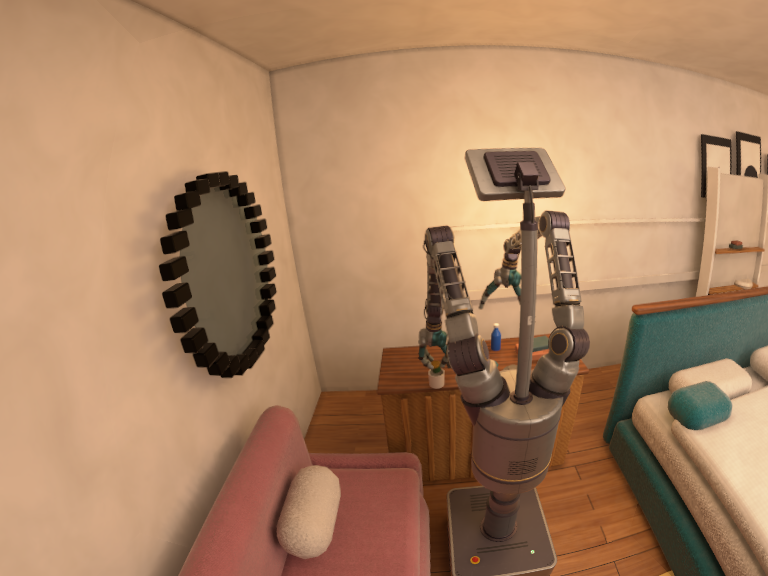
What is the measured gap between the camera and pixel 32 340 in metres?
0.66

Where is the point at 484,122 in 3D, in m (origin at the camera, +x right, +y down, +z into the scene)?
(0.786, -1.295, 2.557)

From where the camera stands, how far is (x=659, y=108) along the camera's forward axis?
2.32 meters

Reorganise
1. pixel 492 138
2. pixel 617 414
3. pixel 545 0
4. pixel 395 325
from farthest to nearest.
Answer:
pixel 395 325 → pixel 492 138 → pixel 617 414 → pixel 545 0

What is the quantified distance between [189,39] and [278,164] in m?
1.40

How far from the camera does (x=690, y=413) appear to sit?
1412 mm

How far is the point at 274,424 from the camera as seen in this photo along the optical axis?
5.355 feet

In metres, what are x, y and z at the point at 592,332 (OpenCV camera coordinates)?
(2.018, 0.431, 3.090)

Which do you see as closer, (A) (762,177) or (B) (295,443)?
(B) (295,443)

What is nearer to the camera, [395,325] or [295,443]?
[295,443]

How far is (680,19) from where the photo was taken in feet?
4.03

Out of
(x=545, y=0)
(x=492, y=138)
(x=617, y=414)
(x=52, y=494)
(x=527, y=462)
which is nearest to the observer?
(x=52, y=494)

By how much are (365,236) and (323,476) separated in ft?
6.38

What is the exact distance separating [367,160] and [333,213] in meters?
0.51

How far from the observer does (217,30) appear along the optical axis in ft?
4.93

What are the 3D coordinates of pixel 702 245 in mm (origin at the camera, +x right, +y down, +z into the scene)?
(3276, -437, 2690)

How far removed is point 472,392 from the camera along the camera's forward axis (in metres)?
1.23

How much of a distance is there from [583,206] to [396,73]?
188.8cm

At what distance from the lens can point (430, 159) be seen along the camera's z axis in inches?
105.96

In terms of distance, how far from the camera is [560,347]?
1184mm

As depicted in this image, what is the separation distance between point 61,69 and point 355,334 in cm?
291.1

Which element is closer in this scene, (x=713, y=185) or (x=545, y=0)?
(x=545, y=0)

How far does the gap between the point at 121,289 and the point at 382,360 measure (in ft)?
5.37
